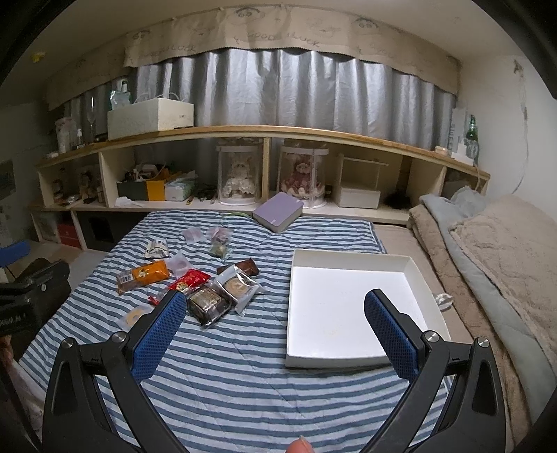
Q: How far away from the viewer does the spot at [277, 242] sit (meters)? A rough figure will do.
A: 0.54 m
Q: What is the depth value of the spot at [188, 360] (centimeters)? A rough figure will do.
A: 26 cm
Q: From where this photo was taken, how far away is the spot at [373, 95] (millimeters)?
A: 716 mm
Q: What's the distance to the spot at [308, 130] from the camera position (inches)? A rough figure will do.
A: 22 in
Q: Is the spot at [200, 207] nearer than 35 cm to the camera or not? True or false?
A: false
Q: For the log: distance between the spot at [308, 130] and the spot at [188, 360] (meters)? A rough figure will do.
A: 0.61 m
